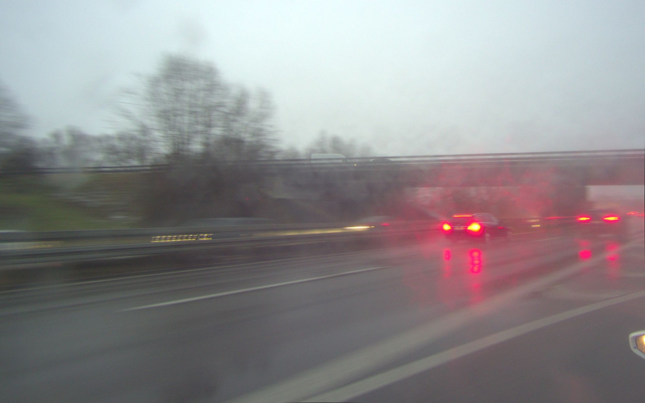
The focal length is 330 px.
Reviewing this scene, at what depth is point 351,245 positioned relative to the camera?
14.5 metres

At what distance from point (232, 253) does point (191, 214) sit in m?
19.1

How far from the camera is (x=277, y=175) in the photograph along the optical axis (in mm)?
40107

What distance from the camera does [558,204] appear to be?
41472mm

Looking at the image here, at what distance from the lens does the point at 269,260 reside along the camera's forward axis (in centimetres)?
1119

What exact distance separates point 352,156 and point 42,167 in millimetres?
30568

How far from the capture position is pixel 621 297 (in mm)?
5499

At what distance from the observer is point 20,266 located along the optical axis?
808 centimetres

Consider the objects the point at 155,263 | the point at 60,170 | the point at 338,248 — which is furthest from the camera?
the point at 60,170

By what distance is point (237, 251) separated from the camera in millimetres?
11805

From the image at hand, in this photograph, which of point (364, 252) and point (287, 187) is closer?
point (364, 252)

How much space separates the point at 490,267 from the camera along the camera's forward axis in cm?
819

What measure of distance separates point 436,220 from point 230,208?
1943cm

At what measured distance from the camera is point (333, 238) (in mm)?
14531

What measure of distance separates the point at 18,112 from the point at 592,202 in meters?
43.7

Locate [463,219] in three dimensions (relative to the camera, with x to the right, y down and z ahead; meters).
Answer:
(6.25, 0.68, 14.92)

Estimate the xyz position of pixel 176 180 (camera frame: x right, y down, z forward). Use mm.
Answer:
(-14479, -2151, 32211)

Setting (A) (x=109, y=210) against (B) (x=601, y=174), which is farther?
(B) (x=601, y=174)

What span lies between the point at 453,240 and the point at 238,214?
73.3ft

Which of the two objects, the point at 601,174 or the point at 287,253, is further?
the point at 601,174

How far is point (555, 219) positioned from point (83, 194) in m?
42.8

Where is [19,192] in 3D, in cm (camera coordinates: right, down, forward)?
(-3415, -126, 3703)

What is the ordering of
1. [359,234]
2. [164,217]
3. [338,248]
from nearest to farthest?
[338,248] < [359,234] < [164,217]
